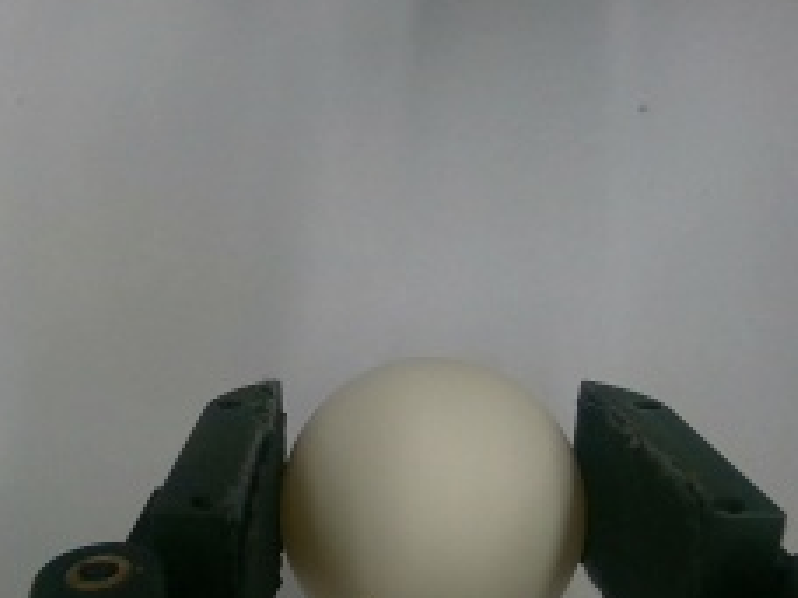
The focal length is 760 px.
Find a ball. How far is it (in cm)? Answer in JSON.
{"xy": [435, 508], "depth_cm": 7.4}
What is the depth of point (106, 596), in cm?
6.5
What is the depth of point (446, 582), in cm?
7.3
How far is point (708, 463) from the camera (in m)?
0.08
